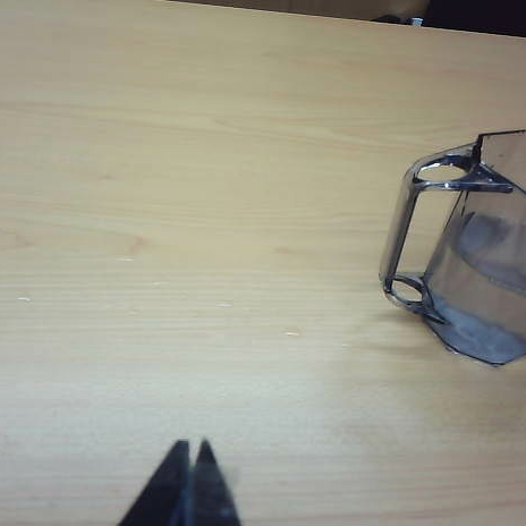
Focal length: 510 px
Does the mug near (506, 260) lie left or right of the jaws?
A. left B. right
B.
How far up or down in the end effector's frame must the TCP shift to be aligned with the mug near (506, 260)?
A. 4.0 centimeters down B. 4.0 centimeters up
A.
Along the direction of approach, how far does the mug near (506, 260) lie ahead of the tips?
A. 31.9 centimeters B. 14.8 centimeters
B.
